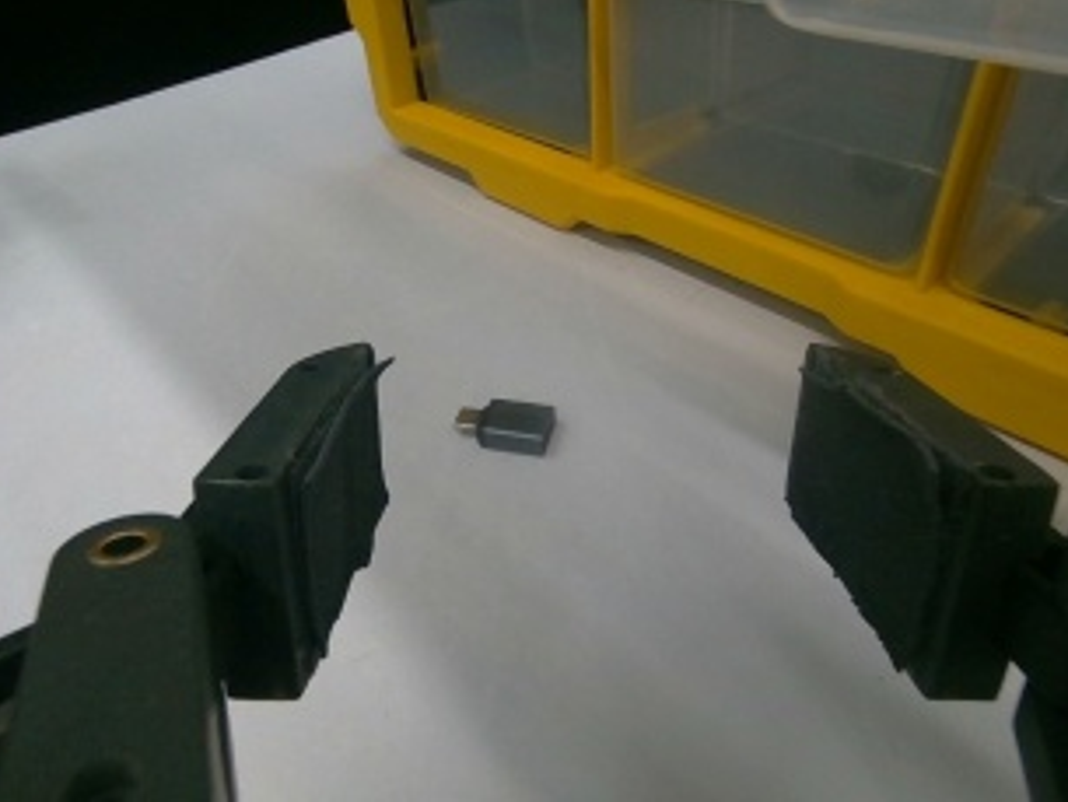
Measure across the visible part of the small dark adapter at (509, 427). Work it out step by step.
Physical size ≈ 2.8 cm
Endpoints: (456, 427), (555, 427)
Size in pixels = 555 - 456 = 99 px
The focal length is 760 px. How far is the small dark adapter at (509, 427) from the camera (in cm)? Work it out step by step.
Distance from the camera = focal length · physical size / size in pixels = 760 · 2.8 / 99 = 21.5 cm
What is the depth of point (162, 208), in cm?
34.1
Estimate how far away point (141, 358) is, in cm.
25.1
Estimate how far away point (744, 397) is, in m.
0.215
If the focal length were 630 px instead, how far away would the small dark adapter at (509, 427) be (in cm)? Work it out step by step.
Distance from the camera = focal length · physical size / size in pixels = 630 · 2.8 / 99 = 17.8 cm
